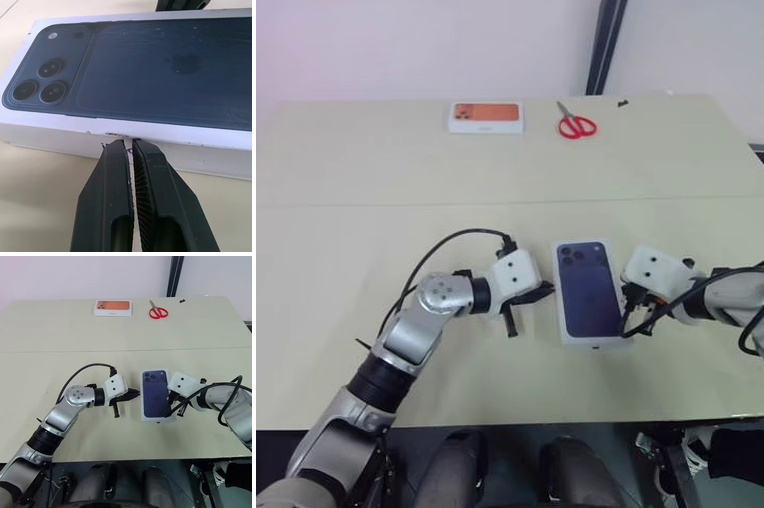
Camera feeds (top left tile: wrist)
<question>What is the distance between the camera and pixel (157,72)?
a. 14.4 inches
b. 8.2 inches
c. 4.6 inches
d. 2.6 inches</question>
<answer>c.</answer>
<question>Could you check which is nearer to the camera, pixel (13,117) or pixel (188,16)?
a. pixel (188,16)
b. pixel (13,117)</question>
<answer>b.</answer>
<question>What is the distance between pixel (188,16) and pixel (13,117), measured point to point?
a. 2.5 inches
b. 4.8 inches</question>
<answer>b.</answer>
<question>So how far away from us is the white box at (182,151) in this picture?
a. 4.0 inches
b. 6.5 inches</question>
<answer>a.</answer>
<question>Along the viewing direction, how far away is pixel (196,104)?
a. 6.6 inches
b. 4.0 inches
c. 10.6 inches</question>
<answer>b.</answer>
<question>At what distance from the camera does pixel (201,41) appear?
a. 5.0 inches
b. 19.4 inches
c. 7.8 inches
d. 12.3 inches</question>
<answer>a.</answer>
<question>Tell me how far into the scene pixel (70,127) sits, measured from the camera.
a. 6.8 inches
b. 10.7 inches
c. 4.3 inches
d. 16.9 inches</question>
<answer>c.</answer>
<question>Based on this photo, what's the distance between the white box at (182,151) and pixel (157,72)?
a. 1.7 inches
b. 0.8 inches</question>
<answer>a.</answer>
